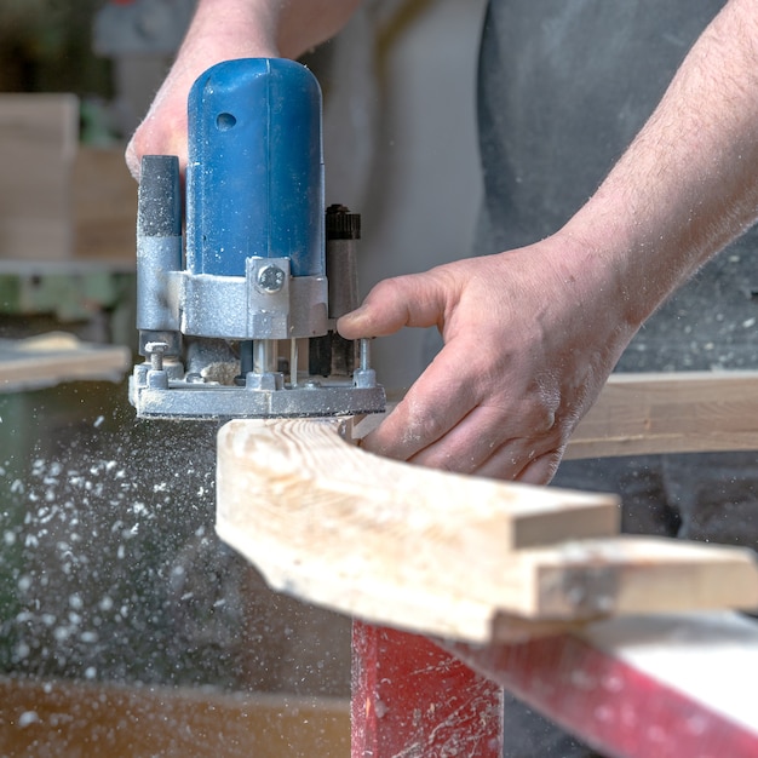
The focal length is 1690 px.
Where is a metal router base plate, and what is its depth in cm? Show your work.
Location: (253, 401)
Edges: (132, 401), (384, 401)
Apparent span = 384 - 132 = 252 px
Physical span ~ 16.2 cm
Depth = focal length * physical span / apparent span = 1690 * 16.2 / 252 = 108.6 cm
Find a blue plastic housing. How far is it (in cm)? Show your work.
Location: (254, 167)
Edges: (242, 274), (257, 58)
Apparent span = sqrt((257 - 242)**2 + (274 - 58)**2) = 217 px
Physical span ~ 13.6 cm
Depth = focal length * physical span / apparent span = 1690 * 13.6 / 217 = 105.9 cm
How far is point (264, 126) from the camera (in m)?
1.055
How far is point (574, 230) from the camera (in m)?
1.150
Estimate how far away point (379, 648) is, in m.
1.067
